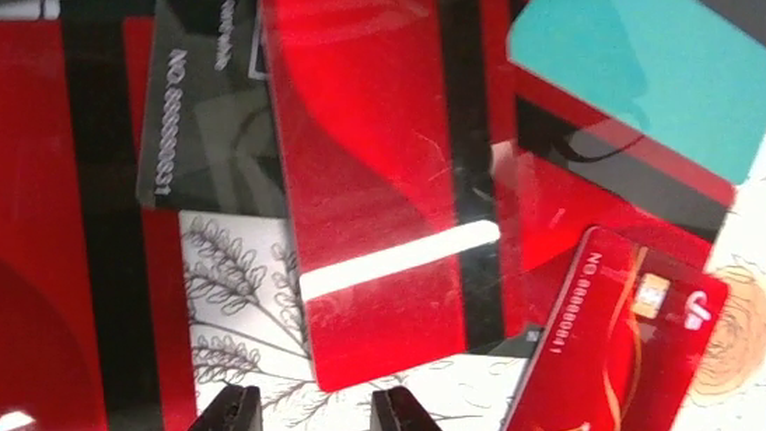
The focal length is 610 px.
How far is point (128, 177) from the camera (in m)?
0.114
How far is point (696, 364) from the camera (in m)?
0.166
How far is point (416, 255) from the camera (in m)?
0.134
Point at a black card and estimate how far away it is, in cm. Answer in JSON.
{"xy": [207, 146], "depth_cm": 11.7}
